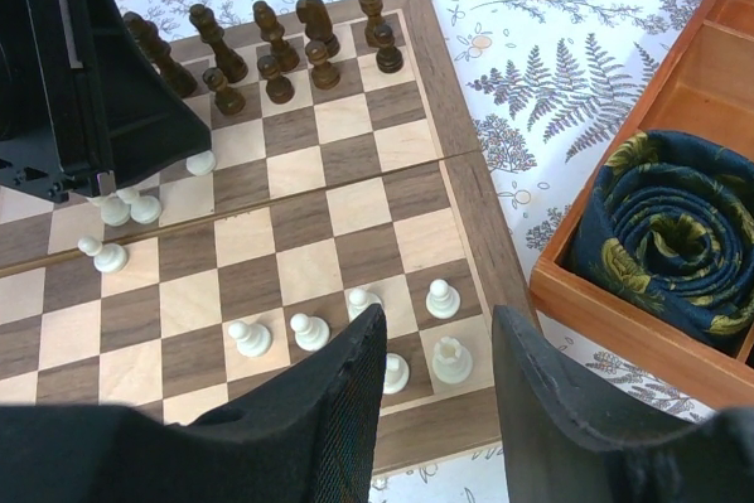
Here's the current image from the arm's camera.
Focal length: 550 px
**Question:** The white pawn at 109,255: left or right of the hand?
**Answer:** From what I can see, left.

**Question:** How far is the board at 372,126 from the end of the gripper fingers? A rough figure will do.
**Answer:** About 18 centimetres.

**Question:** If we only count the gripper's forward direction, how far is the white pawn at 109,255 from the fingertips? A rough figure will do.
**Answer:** 9 centimetres more.

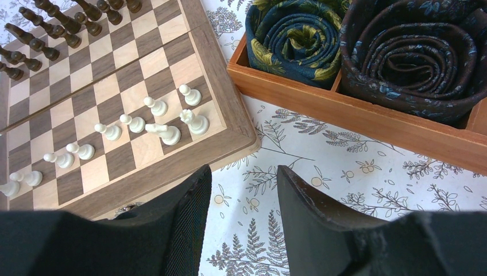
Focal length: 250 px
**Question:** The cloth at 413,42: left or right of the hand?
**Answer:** From what I can see, right.

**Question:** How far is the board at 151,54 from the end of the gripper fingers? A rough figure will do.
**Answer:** About 19 centimetres.

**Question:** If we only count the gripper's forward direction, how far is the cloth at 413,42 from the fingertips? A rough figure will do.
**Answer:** 9 centimetres more.

